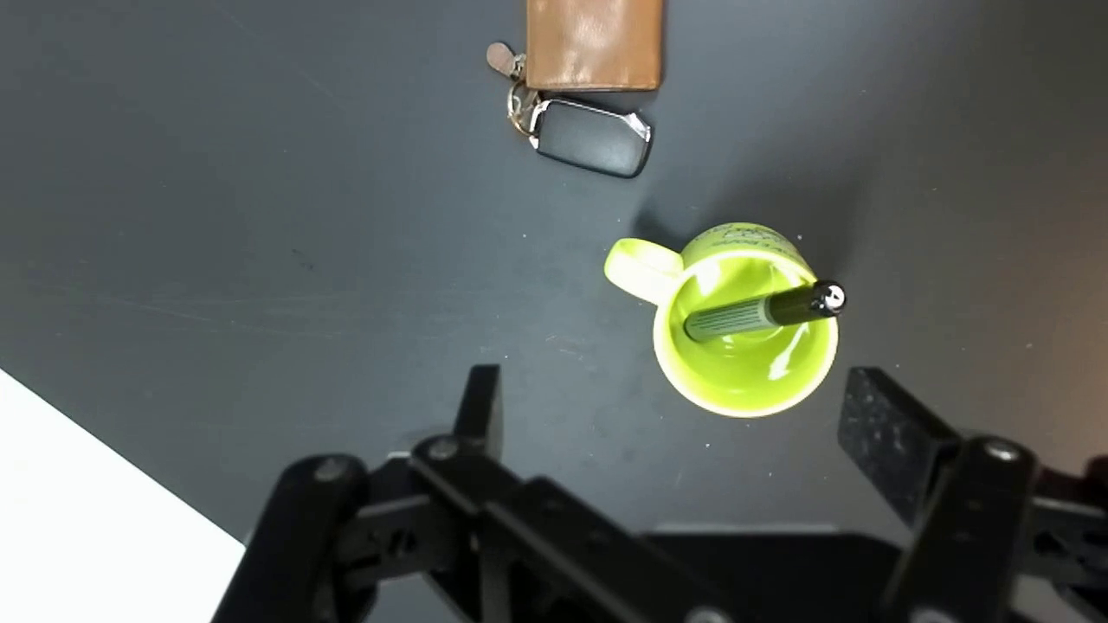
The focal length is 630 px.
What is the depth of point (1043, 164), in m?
0.344
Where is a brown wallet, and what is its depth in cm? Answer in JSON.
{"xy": [594, 37], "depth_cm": 35.6}
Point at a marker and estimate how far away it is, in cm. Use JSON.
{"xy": [798, 305], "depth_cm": 28.7}
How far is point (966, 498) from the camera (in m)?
0.094
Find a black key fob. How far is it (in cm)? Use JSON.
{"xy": [590, 137], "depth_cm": 38.4}
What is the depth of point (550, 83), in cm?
36.6
